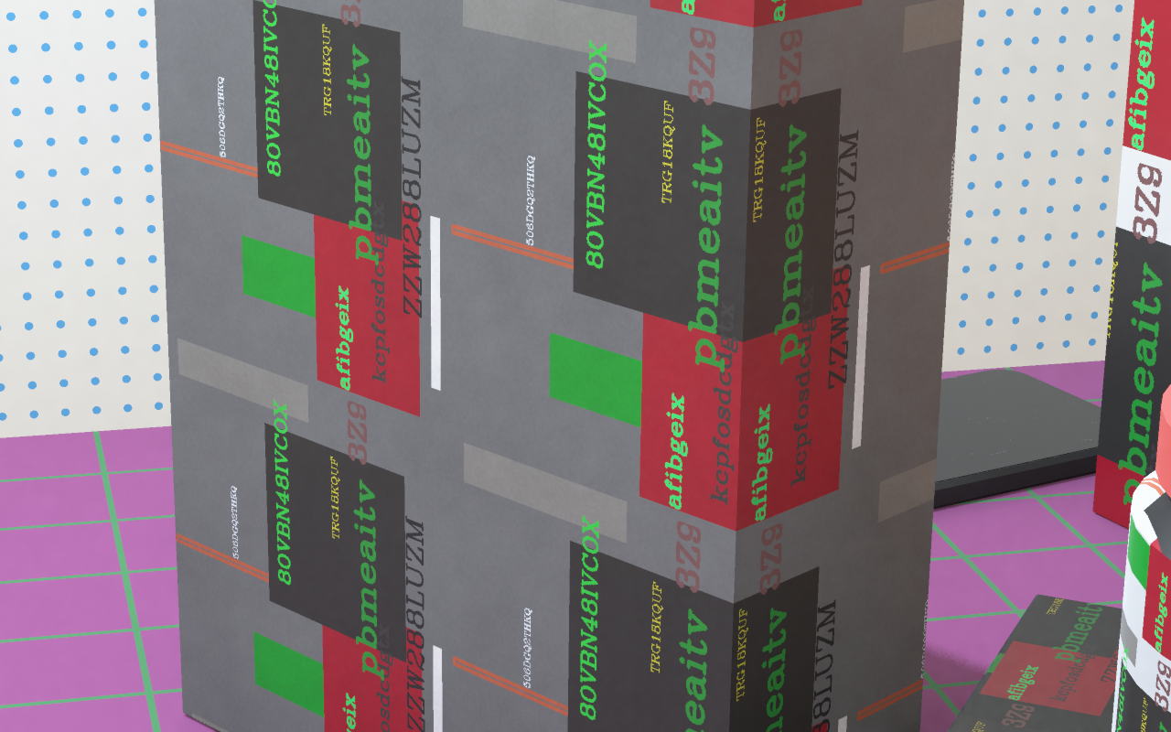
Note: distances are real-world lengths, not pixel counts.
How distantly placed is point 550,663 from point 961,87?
0.709 meters

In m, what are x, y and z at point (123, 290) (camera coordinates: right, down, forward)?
(-0.198, -0.032, 1.118)

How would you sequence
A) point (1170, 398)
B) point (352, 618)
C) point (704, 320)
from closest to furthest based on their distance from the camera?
point (1170, 398), point (704, 320), point (352, 618)

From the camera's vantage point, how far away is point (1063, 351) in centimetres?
123.9

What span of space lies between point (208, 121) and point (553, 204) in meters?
0.104

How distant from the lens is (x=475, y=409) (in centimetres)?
52.1

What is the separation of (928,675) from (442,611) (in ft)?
0.514

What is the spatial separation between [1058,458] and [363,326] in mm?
298

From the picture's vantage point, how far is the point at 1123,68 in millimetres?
1199

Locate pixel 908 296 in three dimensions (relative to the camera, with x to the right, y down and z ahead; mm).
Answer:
(62, -13, 500)

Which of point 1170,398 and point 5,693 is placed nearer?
point 1170,398

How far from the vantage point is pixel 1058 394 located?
82.2 centimetres

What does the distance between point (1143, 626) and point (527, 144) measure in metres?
0.150

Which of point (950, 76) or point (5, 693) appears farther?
point (5, 693)

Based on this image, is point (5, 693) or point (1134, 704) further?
point (5, 693)

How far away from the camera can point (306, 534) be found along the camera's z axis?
56.9 cm

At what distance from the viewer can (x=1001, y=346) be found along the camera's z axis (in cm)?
123.0

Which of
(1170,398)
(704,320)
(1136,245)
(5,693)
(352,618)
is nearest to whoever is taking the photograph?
(1170,398)

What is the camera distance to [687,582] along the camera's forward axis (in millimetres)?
490

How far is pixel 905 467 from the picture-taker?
513 mm

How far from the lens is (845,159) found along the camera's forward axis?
47.5 centimetres

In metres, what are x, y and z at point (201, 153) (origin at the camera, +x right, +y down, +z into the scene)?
(-0.083, -0.046, 0.565)

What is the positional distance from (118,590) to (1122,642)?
1.087ft
